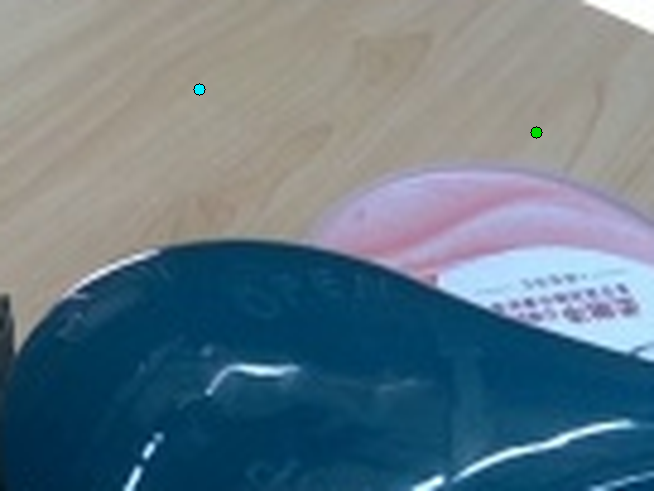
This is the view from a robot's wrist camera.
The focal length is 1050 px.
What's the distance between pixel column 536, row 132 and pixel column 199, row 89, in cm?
11.8
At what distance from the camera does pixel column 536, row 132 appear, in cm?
38.9
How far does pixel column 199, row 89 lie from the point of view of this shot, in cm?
38.5
